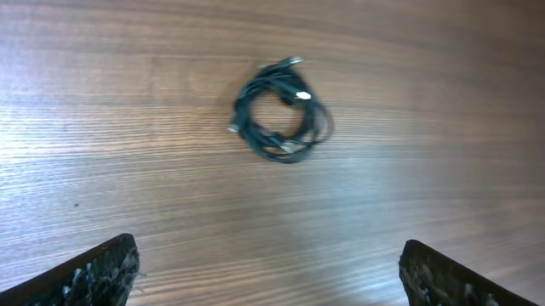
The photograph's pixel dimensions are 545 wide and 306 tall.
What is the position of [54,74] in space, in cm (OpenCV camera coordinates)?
(-20.2, -7.4, 25.2)

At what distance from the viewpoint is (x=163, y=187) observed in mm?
284

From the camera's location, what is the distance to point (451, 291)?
7.0 centimetres

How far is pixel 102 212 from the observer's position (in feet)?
0.862

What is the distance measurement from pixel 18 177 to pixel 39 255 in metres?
0.072

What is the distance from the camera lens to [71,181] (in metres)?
0.255

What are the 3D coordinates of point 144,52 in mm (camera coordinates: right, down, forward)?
(-132, -104, 281)

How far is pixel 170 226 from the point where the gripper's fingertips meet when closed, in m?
0.220

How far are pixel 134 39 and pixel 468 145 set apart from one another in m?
0.512

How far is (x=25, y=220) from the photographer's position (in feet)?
0.791

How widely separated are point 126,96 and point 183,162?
0.086 metres

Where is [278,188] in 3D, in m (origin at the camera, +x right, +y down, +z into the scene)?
(0.006, 0.041, 0.330)

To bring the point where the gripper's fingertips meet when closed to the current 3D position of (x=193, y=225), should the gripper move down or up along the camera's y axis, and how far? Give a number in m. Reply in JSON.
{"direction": "down", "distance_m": 0.043}

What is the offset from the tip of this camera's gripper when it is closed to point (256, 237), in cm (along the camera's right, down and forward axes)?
(-1.8, 6.3, 22.3)

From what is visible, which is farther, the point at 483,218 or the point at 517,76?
the point at 517,76

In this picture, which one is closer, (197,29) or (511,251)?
(197,29)

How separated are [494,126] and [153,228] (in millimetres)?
568

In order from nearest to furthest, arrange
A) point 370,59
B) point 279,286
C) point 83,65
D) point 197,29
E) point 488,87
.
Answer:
point 83,65
point 197,29
point 279,286
point 370,59
point 488,87

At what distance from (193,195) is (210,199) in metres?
0.019

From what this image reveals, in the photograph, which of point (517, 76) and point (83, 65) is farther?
point (517, 76)

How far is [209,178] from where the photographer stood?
0.989ft

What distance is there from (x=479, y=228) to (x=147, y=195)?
0.516 m

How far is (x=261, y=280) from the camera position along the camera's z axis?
1.047 feet

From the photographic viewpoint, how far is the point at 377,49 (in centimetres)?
39.3

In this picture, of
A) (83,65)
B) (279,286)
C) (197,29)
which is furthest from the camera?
(279,286)

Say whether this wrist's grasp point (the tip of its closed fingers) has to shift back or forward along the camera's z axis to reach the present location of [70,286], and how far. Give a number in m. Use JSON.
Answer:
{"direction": "back", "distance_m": 0.030}

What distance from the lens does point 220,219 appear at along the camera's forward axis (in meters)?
0.304
